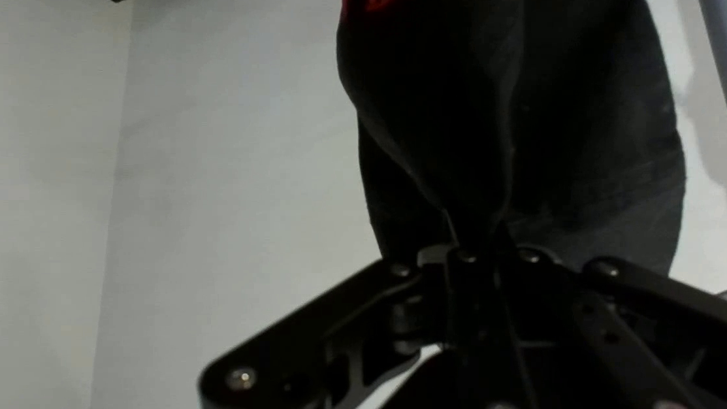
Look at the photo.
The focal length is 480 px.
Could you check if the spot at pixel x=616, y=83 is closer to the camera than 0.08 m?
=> No
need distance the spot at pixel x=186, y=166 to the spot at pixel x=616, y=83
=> 1.066 m
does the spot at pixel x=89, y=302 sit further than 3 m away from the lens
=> No
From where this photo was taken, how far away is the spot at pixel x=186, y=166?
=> 1.111 m
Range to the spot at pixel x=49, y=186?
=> 1.167 m
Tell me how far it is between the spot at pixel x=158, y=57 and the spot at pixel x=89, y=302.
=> 0.630 m
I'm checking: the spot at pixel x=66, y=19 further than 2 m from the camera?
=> No
